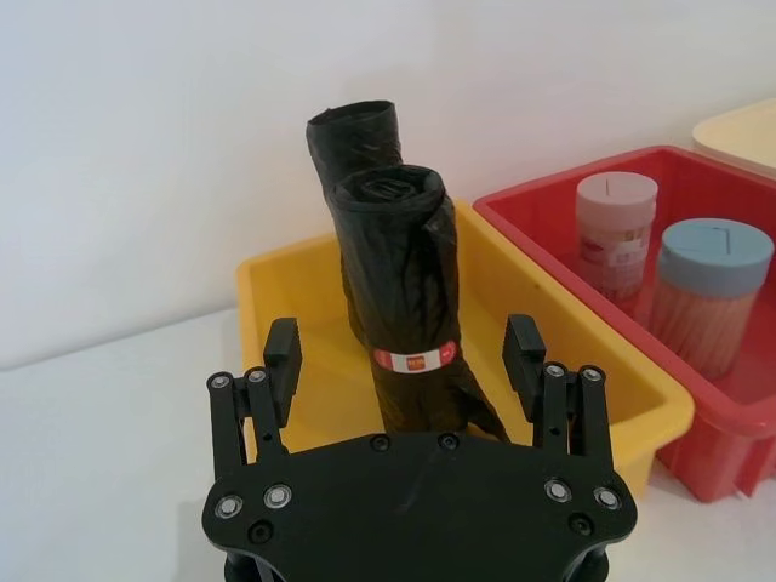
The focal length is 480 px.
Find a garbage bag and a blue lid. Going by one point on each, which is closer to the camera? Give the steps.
Garbage bag: at (394, 215), depth ~ 16.9 cm
Blue lid: at (712, 257), depth ~ 25.2 cm
Depths: 16.9 < 25.2
Closer to the camera: garbage bag
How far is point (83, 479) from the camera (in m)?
0.311
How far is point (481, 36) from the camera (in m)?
0.360
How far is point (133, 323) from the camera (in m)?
0.411
